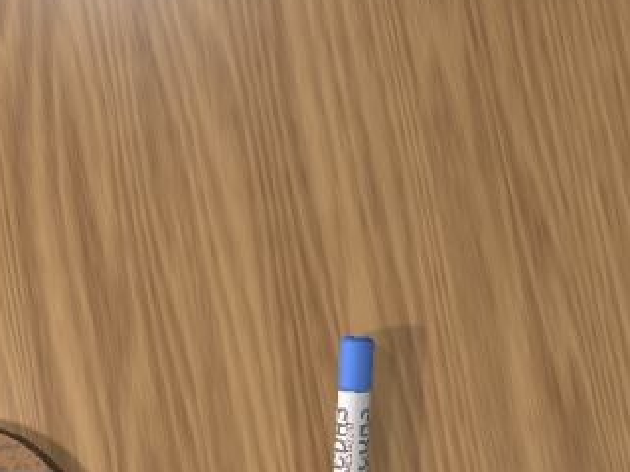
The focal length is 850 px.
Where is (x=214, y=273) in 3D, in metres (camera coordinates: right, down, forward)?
(-0.027, 0.010, 0.239)

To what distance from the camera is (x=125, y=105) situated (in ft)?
0.823

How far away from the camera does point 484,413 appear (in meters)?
0.215

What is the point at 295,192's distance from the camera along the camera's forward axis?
23.4 cm

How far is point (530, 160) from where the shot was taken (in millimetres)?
217

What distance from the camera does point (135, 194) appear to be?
0.812 ft

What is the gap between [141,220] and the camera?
0.808ft

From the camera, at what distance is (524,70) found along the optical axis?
8.64 inches

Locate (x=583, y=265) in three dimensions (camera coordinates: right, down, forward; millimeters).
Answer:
(69, 7, 211)

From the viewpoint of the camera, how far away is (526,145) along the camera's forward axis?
0.218 m

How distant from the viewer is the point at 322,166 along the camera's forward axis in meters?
0.233

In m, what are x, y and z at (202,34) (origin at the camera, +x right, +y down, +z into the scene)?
(-0.031, -0.056, 0.246)
